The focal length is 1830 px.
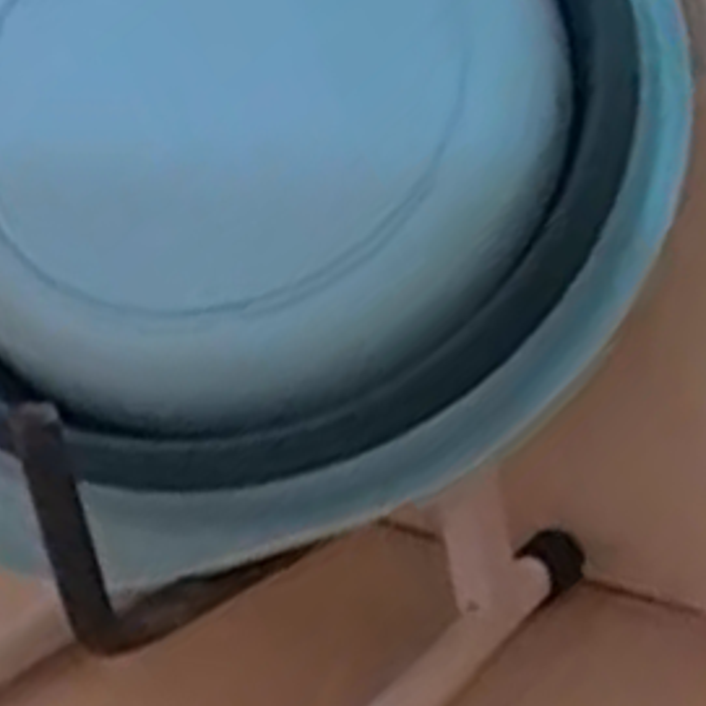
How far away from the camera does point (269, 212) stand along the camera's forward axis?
756mm

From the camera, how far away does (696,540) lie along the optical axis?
0.894 metres

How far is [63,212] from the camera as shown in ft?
2.502

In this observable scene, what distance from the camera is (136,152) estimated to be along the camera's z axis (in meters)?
0.767

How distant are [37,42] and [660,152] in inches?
10.19

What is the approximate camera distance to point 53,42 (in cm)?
77.9

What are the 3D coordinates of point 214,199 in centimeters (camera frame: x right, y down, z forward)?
(-5.5, -6.2, 76.0)

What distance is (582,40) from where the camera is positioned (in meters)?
0.746

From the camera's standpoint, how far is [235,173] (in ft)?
2.492

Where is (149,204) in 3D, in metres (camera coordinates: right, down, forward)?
(-0.081, -0.059, 0.761)

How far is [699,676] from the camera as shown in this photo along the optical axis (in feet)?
2.914

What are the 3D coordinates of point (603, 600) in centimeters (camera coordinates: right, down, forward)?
(13.0, 12.8, 93.7)

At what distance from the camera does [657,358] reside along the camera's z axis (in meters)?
0.890
